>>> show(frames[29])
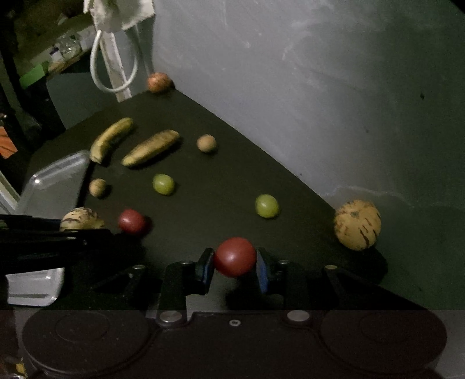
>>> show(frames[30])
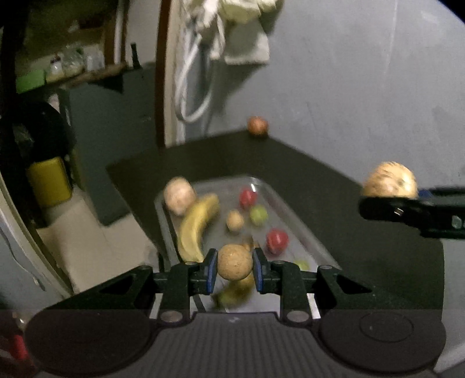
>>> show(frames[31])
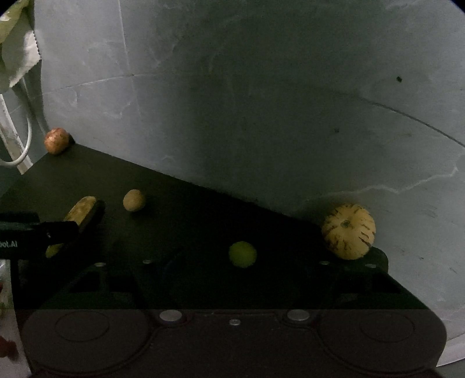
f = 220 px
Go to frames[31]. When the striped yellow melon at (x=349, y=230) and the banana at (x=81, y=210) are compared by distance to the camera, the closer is the striped yellow melon.
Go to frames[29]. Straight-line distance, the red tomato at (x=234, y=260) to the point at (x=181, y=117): 14.3 inches.
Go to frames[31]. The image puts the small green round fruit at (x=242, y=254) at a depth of 7.3 inches.
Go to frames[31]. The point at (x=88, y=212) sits 8.6 inches from the camera.
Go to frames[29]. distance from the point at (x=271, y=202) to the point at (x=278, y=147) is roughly 4.1 inches
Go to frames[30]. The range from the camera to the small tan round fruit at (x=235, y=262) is 5.4 inches.
